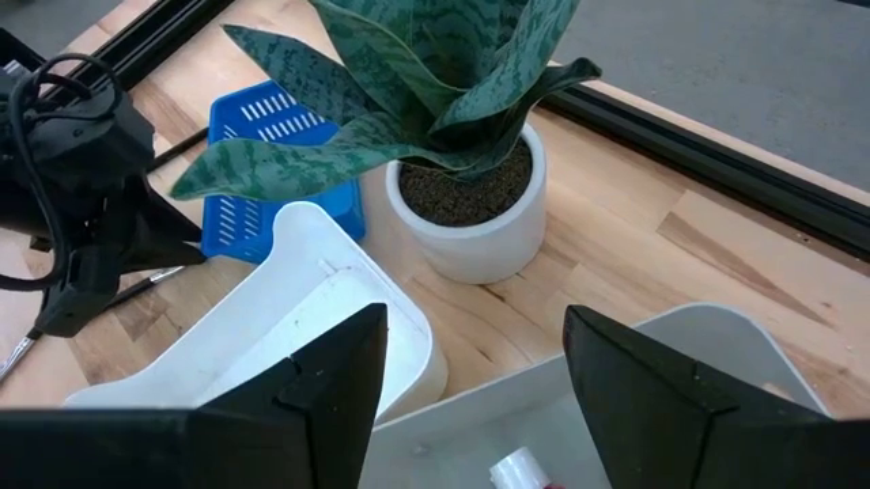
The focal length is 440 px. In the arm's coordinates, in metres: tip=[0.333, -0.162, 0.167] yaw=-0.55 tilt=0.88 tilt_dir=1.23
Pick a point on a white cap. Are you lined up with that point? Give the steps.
White cap: pixel (524, 467)
Going straight down, the gripper lands at: (525, 414)
Offset right in the image ≈ -0.002 m
Offset up in the image ≈ -0.028 m
Image right, in the arm's axes = (cos(yaw), sin(yaw)) = (cos(-0.55), sin(-0.55)) = (0.853, -0.523)
Image up, in the arm's axes = (-sin(yaw), cos(yaw)) = (0.523, 0.853)
Move = offset right × image right + offset up × image up = -0.002 × (0.853, -0.523) + (-0.028) × (0.523, 0.853) = (-0.016, -0.023) m
Goal = tip + move = (0.333, -0.162) + (-0.016, -0.023) = (0.317, -0.185) m
Length of the move = √((-0.016)² + (-0.023)²) = 0.028 m
Lined up (within 0.02 m)? 0.028 ≥ 0.02, so no
